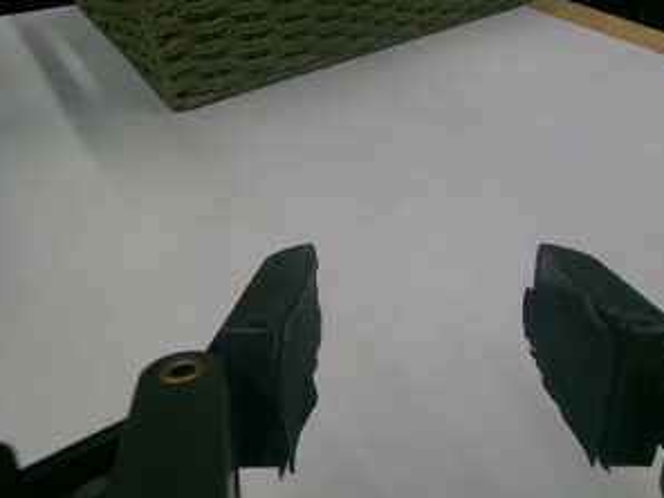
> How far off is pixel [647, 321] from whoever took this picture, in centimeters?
Maybe 6.7 cm.
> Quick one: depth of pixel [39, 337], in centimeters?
20.6 cm, roughly.
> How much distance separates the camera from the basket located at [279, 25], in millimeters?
330 mm.
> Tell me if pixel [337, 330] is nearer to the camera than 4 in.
No
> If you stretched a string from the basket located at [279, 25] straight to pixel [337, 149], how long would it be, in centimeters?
I'd say 10.7 cm.
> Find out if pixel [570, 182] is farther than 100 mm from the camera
Yes
